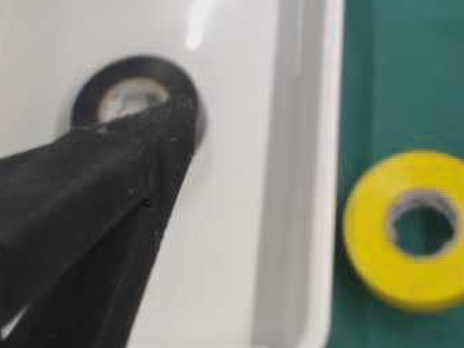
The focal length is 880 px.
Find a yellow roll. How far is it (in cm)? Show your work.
Pixel: (383, 254)
Edges: (422, 151), (422, 310)
Span in pixels = 310 - 151 = 159 px
Actual span ~ 7.6 cm
Depth = focal length * actual span / span in pixels = 880 * 7.6 / 159 = 42.1 cm
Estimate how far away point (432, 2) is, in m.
0.493
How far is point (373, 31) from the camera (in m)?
0.486
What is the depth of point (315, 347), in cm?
36.5
